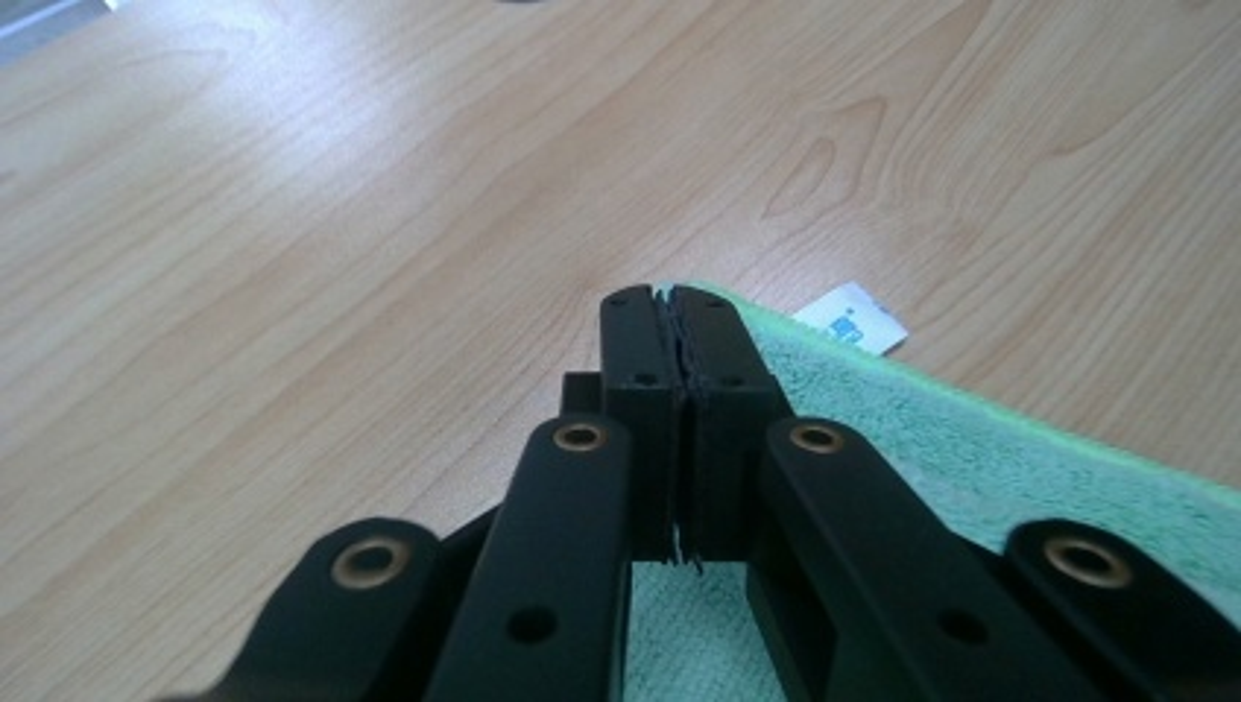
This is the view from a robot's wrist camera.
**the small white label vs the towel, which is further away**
the small white label

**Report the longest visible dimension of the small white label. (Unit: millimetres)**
23 millimetres

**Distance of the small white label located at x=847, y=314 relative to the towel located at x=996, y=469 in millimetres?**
49 millimetres

